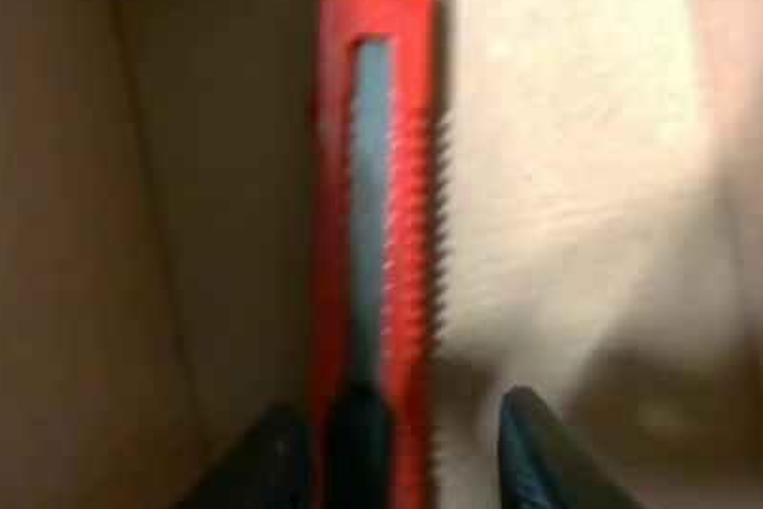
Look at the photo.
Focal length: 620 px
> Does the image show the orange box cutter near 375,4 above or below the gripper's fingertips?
above
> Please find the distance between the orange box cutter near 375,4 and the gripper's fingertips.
about 88 mm
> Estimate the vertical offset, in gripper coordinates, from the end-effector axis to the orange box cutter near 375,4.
up by 58 mm
